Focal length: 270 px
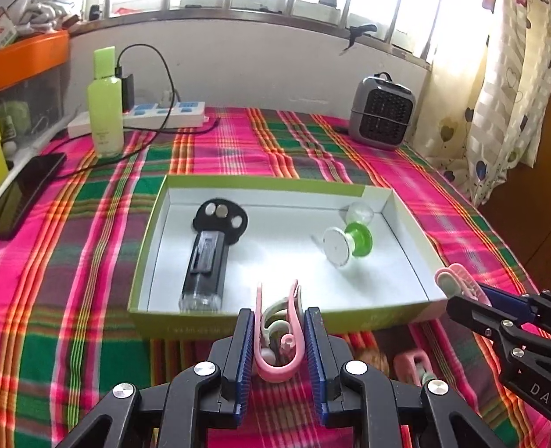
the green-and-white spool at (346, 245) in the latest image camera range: 213 mm
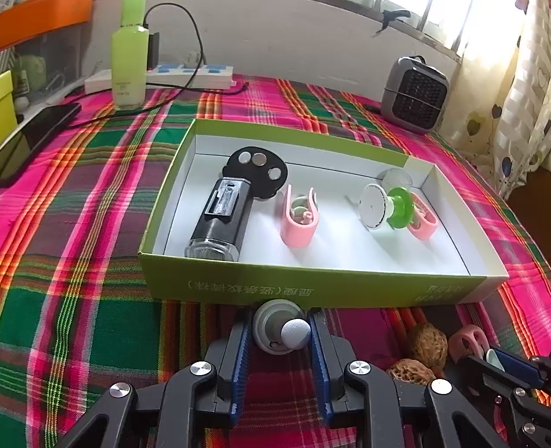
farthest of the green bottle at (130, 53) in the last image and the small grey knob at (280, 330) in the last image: The green bottle
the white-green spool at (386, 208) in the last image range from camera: 177 mm
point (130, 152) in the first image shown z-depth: 338 mm
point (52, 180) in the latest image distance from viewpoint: 177 mm
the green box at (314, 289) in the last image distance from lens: 125 mm
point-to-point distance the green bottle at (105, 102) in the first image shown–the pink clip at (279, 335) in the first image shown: 345 mm
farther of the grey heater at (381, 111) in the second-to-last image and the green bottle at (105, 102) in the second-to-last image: The grey heater
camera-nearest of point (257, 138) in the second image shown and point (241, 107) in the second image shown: Point (257, 138) in the second image shown
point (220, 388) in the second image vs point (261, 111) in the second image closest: Point (220, 388) in the second image
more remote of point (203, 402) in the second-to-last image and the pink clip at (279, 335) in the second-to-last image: The pink clip at (279, 335) in the second-to-last image
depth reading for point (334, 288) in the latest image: 126 mm
